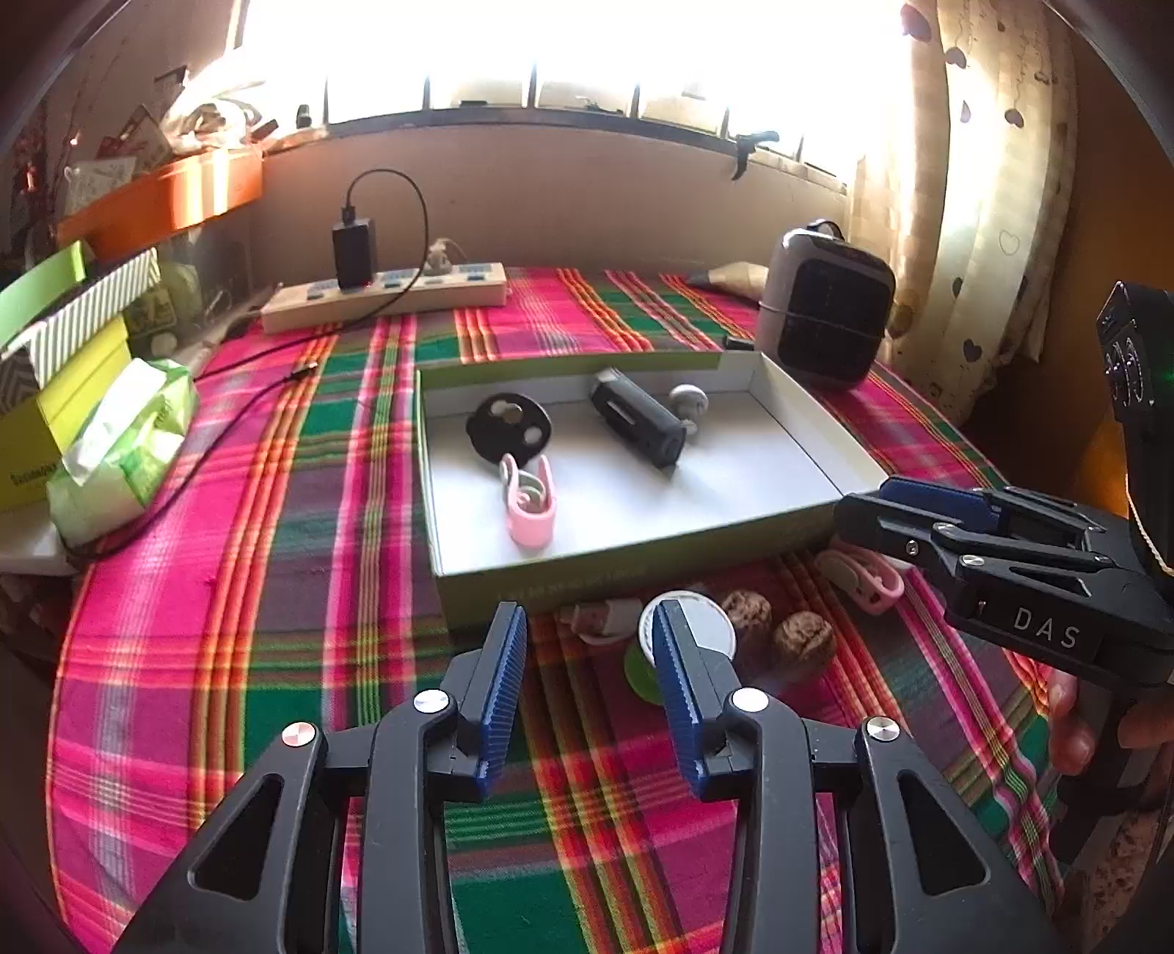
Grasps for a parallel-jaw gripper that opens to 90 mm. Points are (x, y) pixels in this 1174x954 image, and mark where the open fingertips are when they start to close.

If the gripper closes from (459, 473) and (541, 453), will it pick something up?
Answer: No

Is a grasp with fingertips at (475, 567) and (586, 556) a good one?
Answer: No

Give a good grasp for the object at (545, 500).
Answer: [[481, 509], [573, 502]]

